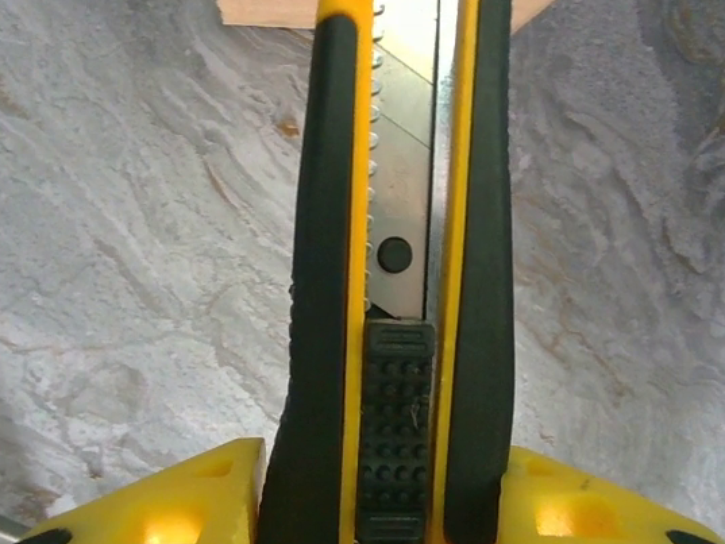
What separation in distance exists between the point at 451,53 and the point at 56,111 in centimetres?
20.9

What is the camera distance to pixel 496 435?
77 millimetres

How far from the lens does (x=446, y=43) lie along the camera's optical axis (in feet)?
0.260

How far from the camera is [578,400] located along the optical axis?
288mm

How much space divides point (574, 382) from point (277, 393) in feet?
0.523

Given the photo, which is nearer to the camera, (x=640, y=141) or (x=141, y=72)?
(x=141, y=72)

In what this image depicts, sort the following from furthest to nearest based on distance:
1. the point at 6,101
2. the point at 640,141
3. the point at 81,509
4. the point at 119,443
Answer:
the point at 640,141, the point at 119,443, the point at 6,101, the point at 81,509

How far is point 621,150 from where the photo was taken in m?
0.276

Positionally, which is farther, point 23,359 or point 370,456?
point 23,359

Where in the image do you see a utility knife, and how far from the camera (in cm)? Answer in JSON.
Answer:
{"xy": [397, 219], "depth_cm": 8.3}

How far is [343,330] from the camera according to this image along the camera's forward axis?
7.5 cm

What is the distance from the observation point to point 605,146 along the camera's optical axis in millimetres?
274

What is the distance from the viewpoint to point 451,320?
0.077m

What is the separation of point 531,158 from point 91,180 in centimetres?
20.9

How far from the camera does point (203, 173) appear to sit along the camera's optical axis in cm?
23.9

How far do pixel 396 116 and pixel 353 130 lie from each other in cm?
1.0

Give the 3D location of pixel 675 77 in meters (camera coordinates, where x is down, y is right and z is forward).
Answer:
(-0.103, 0.165, 0.277)

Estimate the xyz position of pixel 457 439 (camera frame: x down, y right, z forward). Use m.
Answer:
(0.024, 0.014, 0.076)
